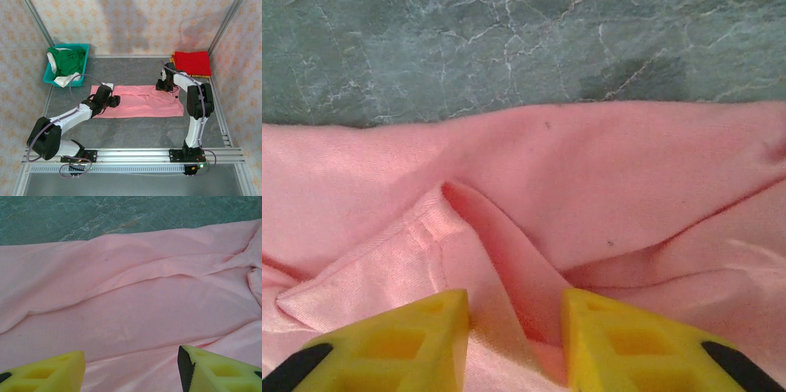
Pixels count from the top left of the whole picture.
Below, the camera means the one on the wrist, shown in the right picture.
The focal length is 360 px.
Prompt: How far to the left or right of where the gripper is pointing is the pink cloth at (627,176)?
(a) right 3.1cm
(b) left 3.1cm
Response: a

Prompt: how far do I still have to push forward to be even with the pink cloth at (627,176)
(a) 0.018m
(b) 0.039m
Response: a

